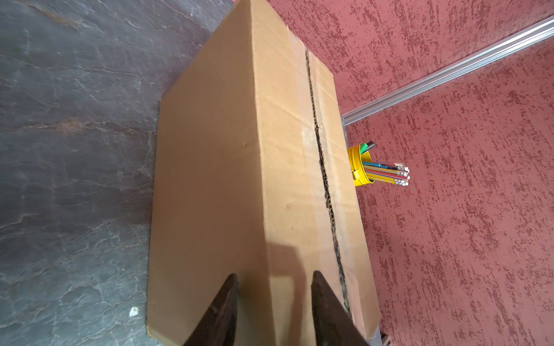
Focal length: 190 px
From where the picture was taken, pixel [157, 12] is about 0.261 meters away.
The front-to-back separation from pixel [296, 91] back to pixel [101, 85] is 0.048 meters.
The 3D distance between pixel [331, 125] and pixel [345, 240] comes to 0.096 meters.
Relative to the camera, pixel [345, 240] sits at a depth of 0.153 meters.
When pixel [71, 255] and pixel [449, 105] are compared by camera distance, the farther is pixel [449, 105].
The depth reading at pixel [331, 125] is 0.184 meters.
